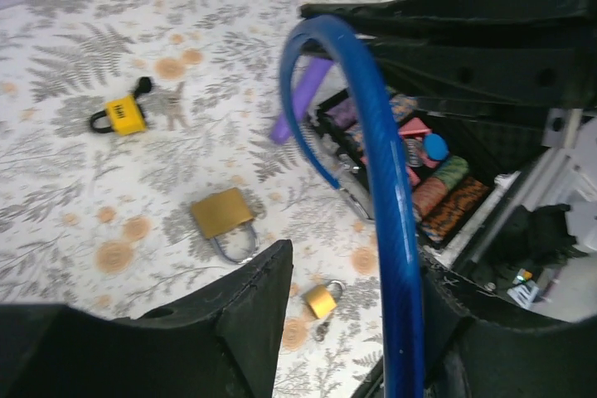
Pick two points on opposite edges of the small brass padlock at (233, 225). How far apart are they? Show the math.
True size ~ 6.4 cm
Edges: (208, 238), (253, 216)
Apparent size = sqrt((253 - 208)**2 + (238 - 216)**2) = 50 px
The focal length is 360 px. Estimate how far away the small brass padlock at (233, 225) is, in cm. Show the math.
Depth = focal length * true size / apparent size = 360 * 6.4 / 50 = 46.1 cm
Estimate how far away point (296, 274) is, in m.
0.495
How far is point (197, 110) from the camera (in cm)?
52.7
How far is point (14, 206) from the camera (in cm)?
41.1
